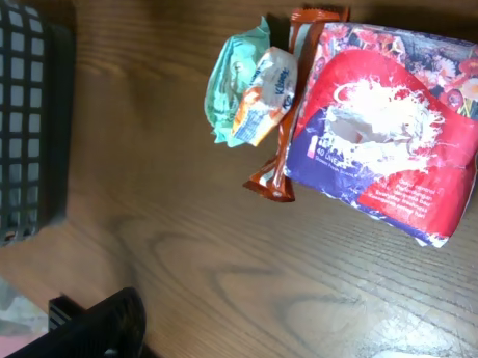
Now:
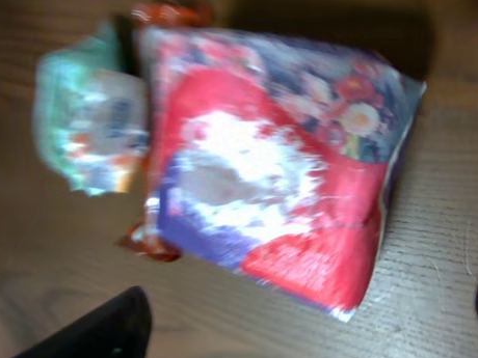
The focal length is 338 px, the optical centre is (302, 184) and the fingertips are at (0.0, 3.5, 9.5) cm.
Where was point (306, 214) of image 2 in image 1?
[425, 154]
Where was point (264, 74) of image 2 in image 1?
[404, 55]
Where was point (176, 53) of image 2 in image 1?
[337, 38]
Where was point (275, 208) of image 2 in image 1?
[404, 146]
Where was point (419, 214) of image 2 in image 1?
out of view
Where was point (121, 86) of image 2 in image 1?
[286, 60]
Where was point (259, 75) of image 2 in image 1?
[400, 55]
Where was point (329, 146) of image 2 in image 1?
[449, 107]
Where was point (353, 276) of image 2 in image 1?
[451, 210]
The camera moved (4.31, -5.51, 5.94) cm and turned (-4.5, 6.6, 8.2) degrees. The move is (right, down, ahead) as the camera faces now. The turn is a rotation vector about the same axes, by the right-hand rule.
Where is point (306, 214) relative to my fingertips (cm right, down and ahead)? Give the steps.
Same point in image 1: (425, 154)
Lens distortion: small
Corrected for the turn = (425, 154) rotated by (4.5, -6.6, -8.2) degrees = (377, 114)
Shift in y = 114 - 214 = -100 px
Pixels from centre = 114 - 184 = -70 px
Depth = (focal length * move down - pixels from centre * move ahead) / shift = (338 * (-5.51) - (-70) * 5.94) / (-100) = (-1862.38 - (-415.8)) / (-100) = -1446.58 / (-100) = 14.5 cm
Right of the camera = (x - centre x) * depth / focal length = (306 - 302) * 14.5 / 338 = 0.2 cm
Down from the camera = (y - centre y) * depth / focal length = (214 - 184) * 14.5 / 338 = 1.3 cm
From the fingertips = (right, down, depth) - fingertips = (0.2, 1.3, 14.5) - (0.0, 3.5, 9.5) = (0.2, -2.2, 5.0) cm
Between the fingers? no
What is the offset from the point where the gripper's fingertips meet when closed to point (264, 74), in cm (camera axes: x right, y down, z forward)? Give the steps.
Same point in image 1: (404, 55)
Lens distortion: small
Corrected for the turn = (404, 55) rotated by (4.5, -6.6, -8.2) degrees = (344, 17)
Shift in x = 344 - 264 = 80 px
Pixels from centre = 344 - 302 = 42 px
Depth = (focal length * move right - pixels from centre * move ahead) / shift = (338 * 4.31 - 42 * 5.94) / 80 = (1456.78 - 249.48) / 80 = 1207.3 / 80 = 15.1 cm
Right of the camera = (x - centre x) * depth / focal length = (264 - 302) * 15.1 / 338 = -1.7 cm
Down from the camera = (y - centre y) * depth / focal length = (74 - 184) * 15.1 / 338 = -4.9 cm
From the fingertips = (right, down, depth) - fingertips = (-1.7, -4.9, 15.1) - (0.0, 3.5, 9.5) = (-1.7, -8.4, 5.6) cm
Between the fingers? no
